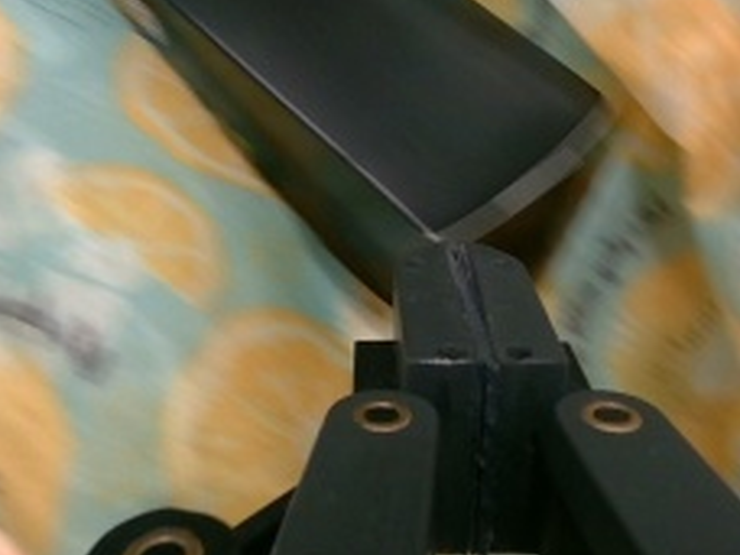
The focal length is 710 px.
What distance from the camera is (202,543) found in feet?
0.20

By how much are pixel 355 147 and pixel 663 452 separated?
76 millimetres

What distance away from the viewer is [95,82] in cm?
15.3

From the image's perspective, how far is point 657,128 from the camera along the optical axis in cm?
13.0

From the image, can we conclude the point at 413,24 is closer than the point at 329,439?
No

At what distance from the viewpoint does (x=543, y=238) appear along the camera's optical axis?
5.29 inches

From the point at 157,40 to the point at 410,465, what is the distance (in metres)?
0.12

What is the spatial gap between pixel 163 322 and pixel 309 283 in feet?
0.10

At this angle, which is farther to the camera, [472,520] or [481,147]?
[481,147]

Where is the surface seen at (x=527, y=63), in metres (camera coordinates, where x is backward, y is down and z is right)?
(-0.136, -0.042, 0.031)

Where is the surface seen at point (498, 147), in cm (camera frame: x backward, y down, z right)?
(-12.6, -2.4, 2.3)

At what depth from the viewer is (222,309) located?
13.2 cm

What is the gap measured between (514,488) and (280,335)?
0.06m

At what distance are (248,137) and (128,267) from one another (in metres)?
0.04

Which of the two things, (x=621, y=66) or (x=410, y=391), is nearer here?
(x=410, y=391)

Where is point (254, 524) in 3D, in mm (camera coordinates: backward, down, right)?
(-68, 23, -11)

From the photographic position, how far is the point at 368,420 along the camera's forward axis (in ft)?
0.25

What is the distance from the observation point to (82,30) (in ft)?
0.52

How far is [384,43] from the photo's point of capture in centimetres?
13.6

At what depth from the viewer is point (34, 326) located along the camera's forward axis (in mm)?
126
